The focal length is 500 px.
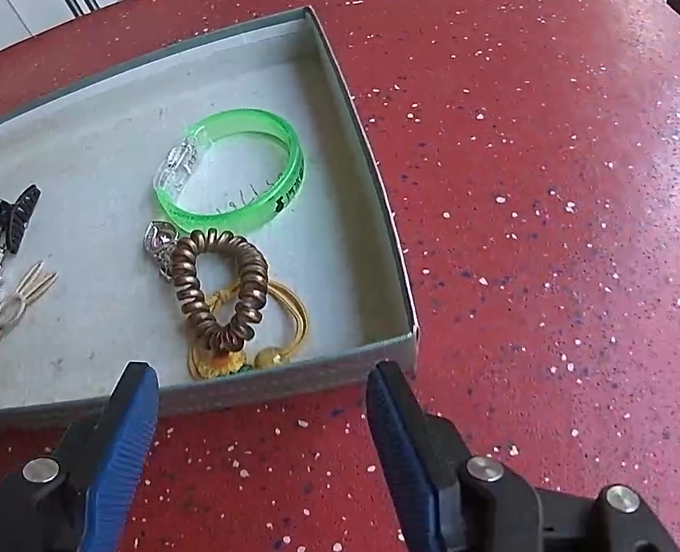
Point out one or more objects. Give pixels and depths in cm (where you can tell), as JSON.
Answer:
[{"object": "shallow grey tray", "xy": [387, 216], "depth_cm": 18.1}, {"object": "brown coil hair tie", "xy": [221, 293]}, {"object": "green bangle", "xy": [234, 168]}, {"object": "red table", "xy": [596, 224], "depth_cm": 20.3}]

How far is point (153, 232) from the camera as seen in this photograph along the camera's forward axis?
0.737 ft

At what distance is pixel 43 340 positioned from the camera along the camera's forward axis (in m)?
0.210

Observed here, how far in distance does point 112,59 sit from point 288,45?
16.3 cm

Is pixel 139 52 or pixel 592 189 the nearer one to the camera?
pixel 592 189

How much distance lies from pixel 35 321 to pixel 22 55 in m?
0.329

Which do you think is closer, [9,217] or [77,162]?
[9,217]

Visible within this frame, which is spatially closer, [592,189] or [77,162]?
[592,189]

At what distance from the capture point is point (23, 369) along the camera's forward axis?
204mm

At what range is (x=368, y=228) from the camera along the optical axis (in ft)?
0.679

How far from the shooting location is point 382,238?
19.1 centimetres

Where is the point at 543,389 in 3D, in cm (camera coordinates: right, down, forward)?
(7.8, 4.3, 17.4)

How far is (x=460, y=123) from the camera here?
0.243 m

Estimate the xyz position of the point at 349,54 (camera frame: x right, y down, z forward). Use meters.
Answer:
(0.009, -0.135, 0.284)

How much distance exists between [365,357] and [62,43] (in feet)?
1.357

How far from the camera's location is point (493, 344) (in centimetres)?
18.6

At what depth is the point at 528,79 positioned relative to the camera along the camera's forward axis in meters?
0.252

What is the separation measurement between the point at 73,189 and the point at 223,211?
0.346ft
